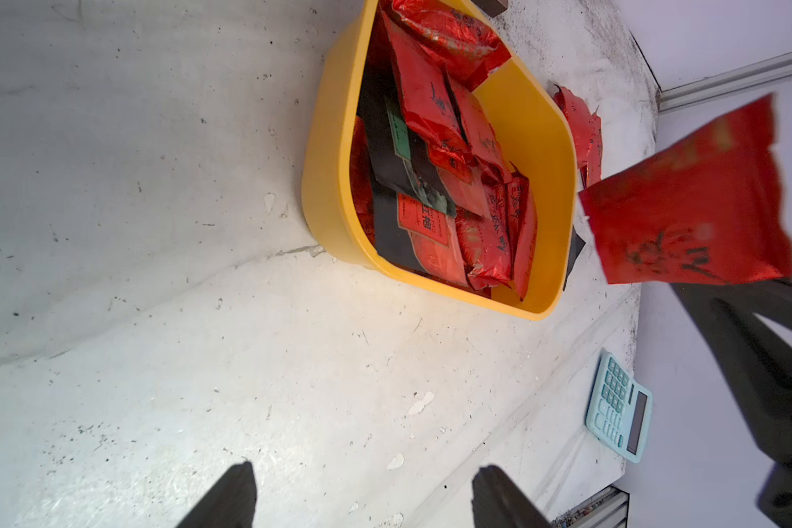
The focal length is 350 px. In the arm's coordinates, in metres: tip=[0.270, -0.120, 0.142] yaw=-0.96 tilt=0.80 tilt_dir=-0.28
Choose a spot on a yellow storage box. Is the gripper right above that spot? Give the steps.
Yellow storage box: pixel (527, 119)
Spot straight below the gripper: (227, 385)
Gap right in the picture: about 0.228 m
Gap up in the picture: about 0.184 m
Picture right, in the arm's axes = (cos(yaw), sin(yaw)) = (cos(-0.96), sin(-0.96)) = (0.574, -0.819)
Picture up, in the arm's axes = (-sin(yaw), cos(yaw)) = (0.819, 0.574)
Move = gap right * picture right + gap up * picture up = 0.228 * (0.574, -0.819) + 0.184 * (0.819, 0.574) = (0.282, -0.081) m
Goal = tip + move = (0.270, -0.120) + (0.282, -0.081) = (0.552, -0.201) m
Distance to move = sqrt(0.282^2 + (-0.081)^2) = 0.293 m
Lined up (within 0.02 m)? 0.293 >= 0.02, so no
